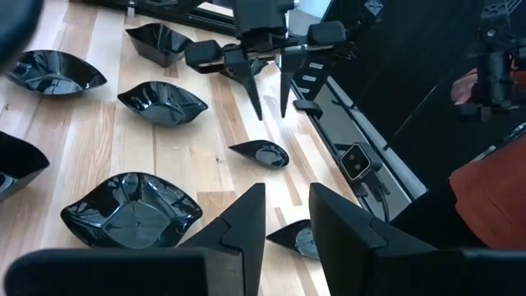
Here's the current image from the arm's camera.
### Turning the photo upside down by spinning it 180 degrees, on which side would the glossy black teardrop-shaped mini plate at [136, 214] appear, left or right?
right

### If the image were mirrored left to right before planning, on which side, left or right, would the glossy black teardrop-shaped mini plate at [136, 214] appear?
right

